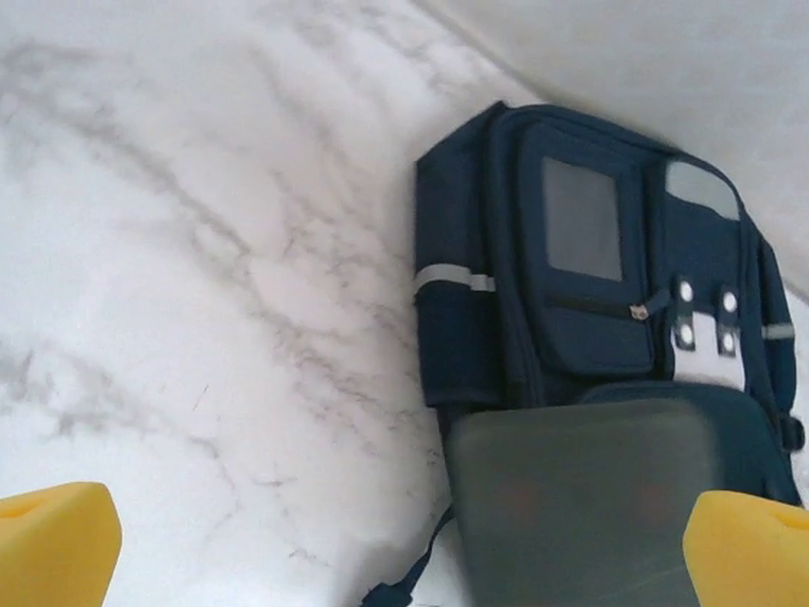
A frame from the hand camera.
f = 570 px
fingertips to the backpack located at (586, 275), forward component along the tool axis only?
309 mm

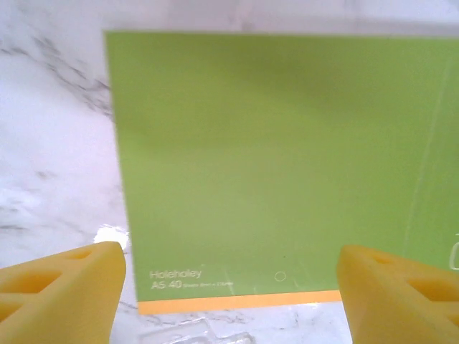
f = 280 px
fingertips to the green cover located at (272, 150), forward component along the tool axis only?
64 mm

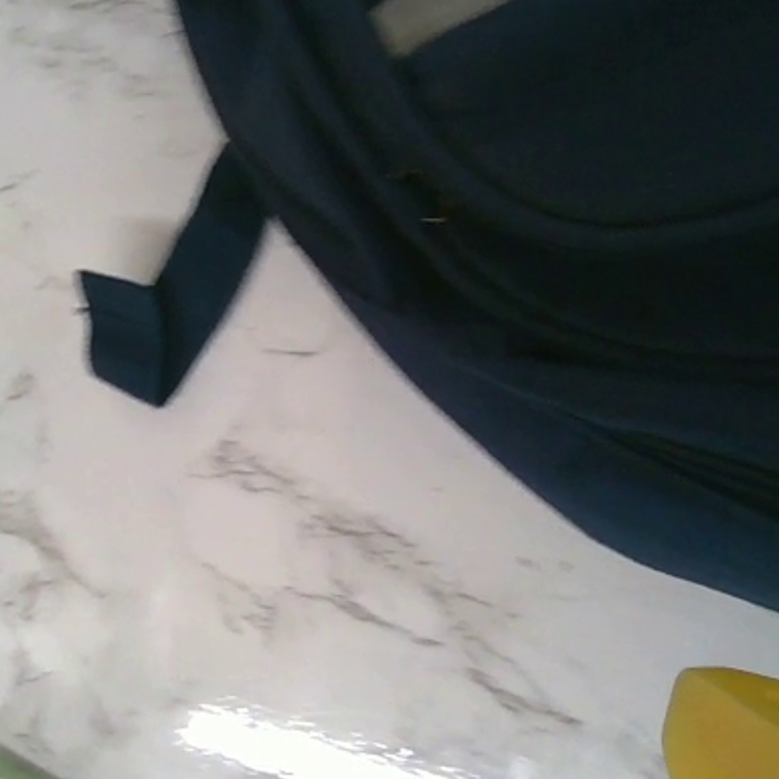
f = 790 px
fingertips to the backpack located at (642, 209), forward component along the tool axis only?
55 mm

